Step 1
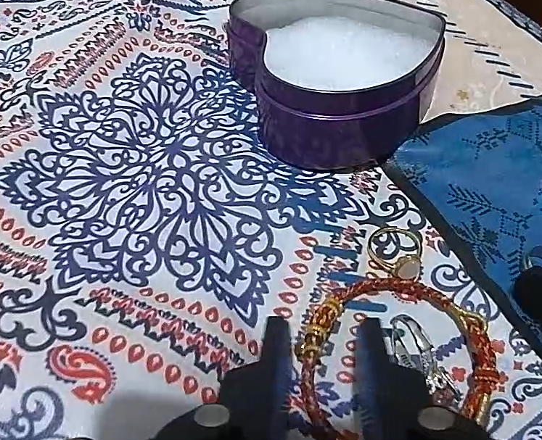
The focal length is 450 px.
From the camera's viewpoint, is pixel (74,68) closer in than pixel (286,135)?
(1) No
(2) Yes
(1) No
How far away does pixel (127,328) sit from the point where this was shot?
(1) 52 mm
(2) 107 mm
(2) 107 mm
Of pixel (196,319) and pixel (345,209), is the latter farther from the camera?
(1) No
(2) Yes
(2) Yes
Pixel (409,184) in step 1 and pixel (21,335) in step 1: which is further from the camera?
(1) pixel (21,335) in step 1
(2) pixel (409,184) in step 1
(2) pixel (409,184) in step 1
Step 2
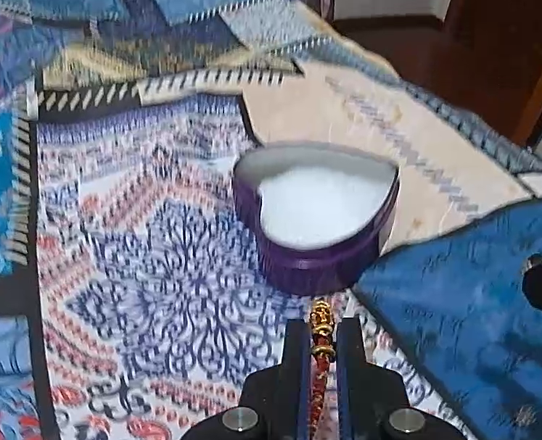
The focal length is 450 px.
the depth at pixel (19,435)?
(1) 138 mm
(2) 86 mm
(1) 138 mm
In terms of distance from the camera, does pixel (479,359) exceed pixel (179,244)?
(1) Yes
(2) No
(2) No
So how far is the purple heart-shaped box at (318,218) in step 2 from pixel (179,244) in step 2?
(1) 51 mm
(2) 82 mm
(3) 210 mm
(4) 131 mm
(2) 82 mm
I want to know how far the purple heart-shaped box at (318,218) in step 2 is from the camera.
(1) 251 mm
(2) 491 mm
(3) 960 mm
(1) 251 mm
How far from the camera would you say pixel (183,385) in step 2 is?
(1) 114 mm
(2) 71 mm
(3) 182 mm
(3) 182 mm
